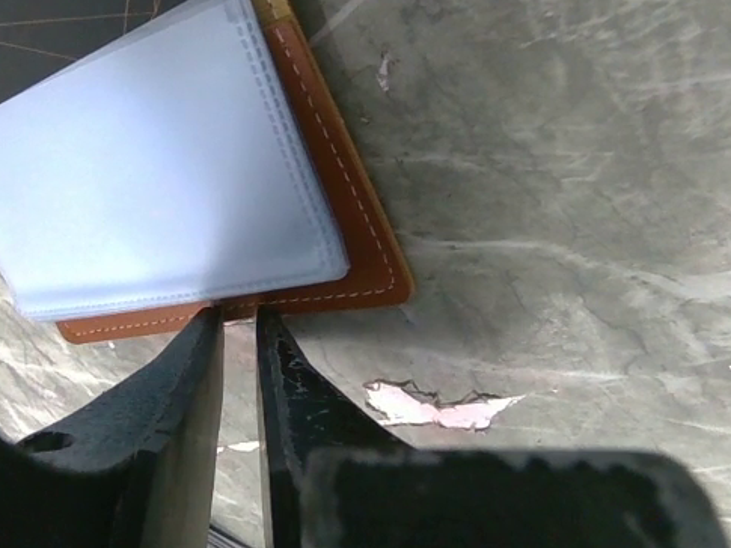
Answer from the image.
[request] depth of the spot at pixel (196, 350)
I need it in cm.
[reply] About 10.9 centimetres from the camera.
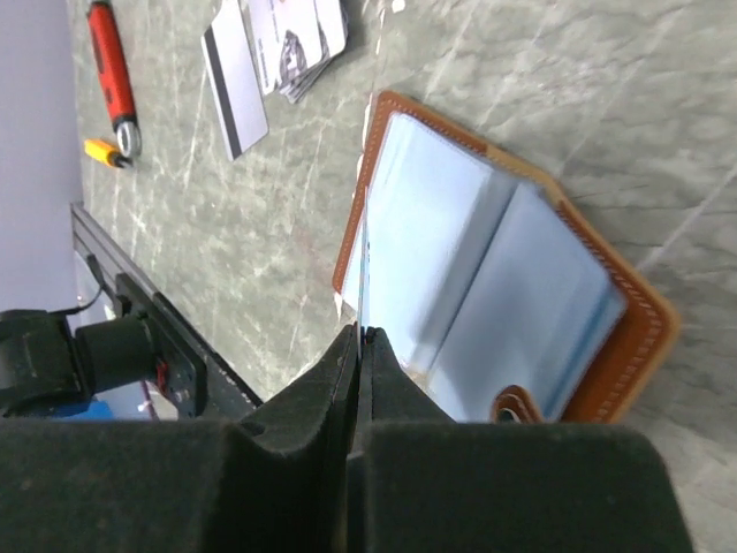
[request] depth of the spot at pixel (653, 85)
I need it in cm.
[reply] About 13.9 centimetres from the camera.
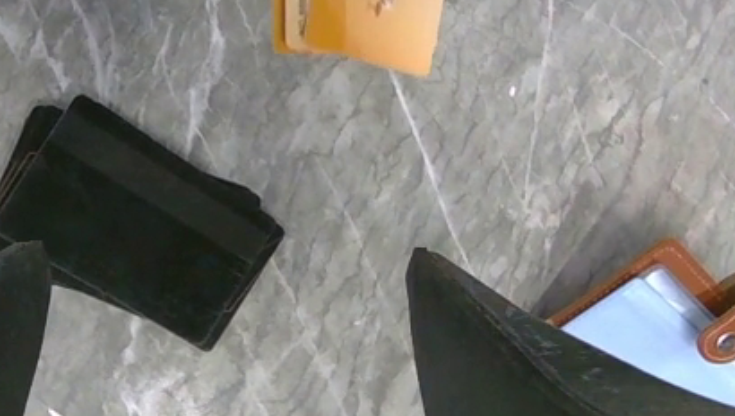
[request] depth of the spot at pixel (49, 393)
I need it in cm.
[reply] About 26.1 centimetres from the camera.
